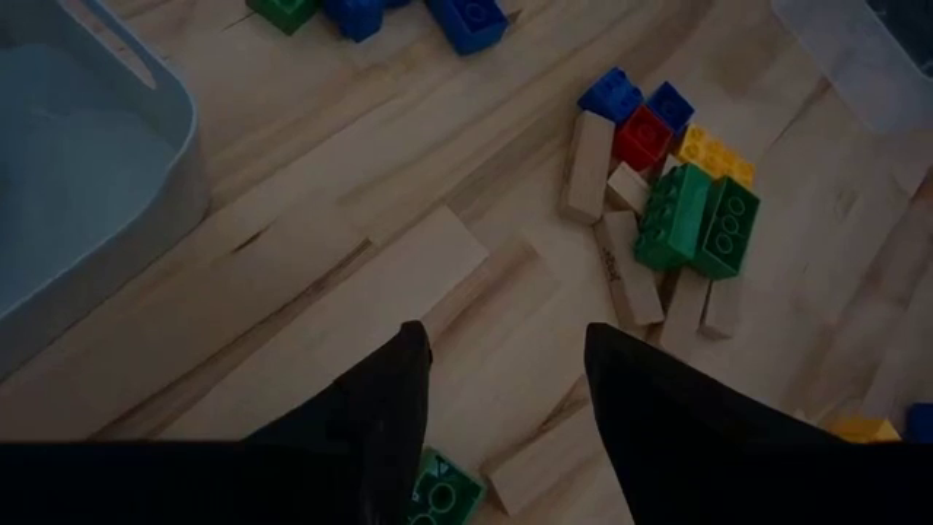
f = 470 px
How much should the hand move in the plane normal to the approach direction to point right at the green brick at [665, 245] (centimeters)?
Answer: right: 10.6, then down: 2.9
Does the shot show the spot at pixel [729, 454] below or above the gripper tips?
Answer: below
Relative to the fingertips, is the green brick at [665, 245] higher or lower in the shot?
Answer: higher
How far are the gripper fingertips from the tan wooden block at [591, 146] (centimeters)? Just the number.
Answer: 24.1
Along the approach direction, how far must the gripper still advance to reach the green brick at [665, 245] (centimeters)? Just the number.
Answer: 17.2
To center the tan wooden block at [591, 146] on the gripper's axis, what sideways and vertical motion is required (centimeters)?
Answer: right: 7.1, then up: 2.3
